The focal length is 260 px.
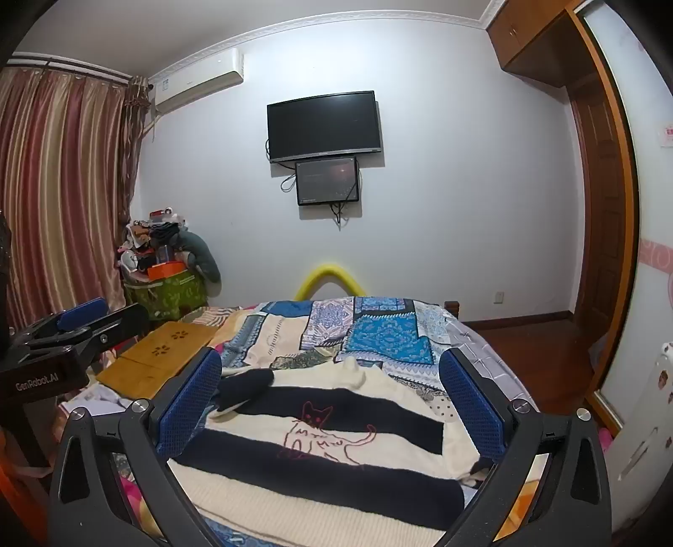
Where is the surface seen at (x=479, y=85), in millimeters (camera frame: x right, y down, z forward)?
(1104, -1418, 1256)

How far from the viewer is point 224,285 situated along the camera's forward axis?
6.323ft

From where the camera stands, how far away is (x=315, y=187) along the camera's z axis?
61.94 inches

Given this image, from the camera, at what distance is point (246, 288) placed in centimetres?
190.3

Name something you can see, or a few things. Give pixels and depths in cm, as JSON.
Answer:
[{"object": "red cat", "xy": [324, 434], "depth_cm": 38.3}, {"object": "dark sleeve", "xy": [246, 385], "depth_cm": 48.3}, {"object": "sweater", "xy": [328, 463], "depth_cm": 26.8}]

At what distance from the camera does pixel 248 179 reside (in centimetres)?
169.2

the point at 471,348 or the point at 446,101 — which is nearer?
the point at 471,348

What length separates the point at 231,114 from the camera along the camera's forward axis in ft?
5.16

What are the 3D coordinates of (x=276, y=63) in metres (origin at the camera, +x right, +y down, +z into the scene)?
(-0.392, -1.618, 1.421)

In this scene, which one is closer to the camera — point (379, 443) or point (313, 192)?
point (379, 443)

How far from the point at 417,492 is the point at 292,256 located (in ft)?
5.45

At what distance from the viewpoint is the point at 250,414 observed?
0.43 metres

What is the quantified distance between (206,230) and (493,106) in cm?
237.8

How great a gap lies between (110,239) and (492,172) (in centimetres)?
288.4

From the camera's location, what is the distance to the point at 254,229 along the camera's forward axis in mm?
1779

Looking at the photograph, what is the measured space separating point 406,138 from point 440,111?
0.35 metres

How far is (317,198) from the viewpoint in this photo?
5.218ft

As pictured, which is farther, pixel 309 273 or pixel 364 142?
pixel 309 273
